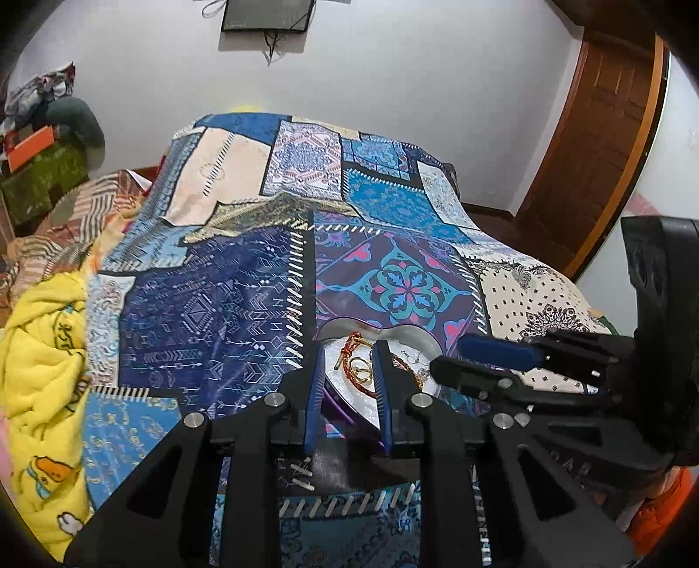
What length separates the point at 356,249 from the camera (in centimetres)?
28.1

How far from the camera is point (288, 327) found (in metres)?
0.206

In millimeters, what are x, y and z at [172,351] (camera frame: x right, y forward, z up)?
(-144, 178, -57)

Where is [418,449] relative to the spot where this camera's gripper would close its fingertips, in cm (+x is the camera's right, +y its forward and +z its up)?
(1.9, -6.8, -1.2)

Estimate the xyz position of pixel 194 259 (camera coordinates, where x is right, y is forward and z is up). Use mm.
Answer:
(-164, 248, 24)

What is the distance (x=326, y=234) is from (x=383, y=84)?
127.9 centimetres

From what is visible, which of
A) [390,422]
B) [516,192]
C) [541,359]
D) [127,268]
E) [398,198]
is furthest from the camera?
[516,192]

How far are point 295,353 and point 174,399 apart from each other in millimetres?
112

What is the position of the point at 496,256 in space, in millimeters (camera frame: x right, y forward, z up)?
(228, 374, 39)

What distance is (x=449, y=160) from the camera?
1.534m

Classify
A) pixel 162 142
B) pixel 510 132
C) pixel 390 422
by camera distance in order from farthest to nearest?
1. pixel 510 132
2. pixel 162 142
3. pixel 390 422

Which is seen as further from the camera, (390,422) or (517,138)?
(517,138)

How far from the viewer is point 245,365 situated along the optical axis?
176 mm

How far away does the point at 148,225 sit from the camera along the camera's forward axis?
12.05 inches

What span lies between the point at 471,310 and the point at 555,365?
14.8cm

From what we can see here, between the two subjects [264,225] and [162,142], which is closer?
[264,225]

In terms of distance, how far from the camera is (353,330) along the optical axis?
19.5 cm

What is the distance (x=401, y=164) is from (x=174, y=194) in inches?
21.89

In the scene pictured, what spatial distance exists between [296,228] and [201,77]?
4.057ft

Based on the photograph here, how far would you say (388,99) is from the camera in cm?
117.7

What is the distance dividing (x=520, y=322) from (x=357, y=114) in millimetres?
1318

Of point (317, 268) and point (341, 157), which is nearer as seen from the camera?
point (317, 268)

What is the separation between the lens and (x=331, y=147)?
604mm

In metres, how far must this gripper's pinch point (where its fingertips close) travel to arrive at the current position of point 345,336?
0.061

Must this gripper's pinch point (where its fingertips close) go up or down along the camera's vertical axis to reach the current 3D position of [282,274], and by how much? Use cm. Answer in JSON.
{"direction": "up", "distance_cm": 4.2}

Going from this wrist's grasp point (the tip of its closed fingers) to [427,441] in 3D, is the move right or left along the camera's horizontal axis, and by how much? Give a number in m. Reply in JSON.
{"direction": "right", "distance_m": 0.021}

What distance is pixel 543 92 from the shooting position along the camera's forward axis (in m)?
1.183
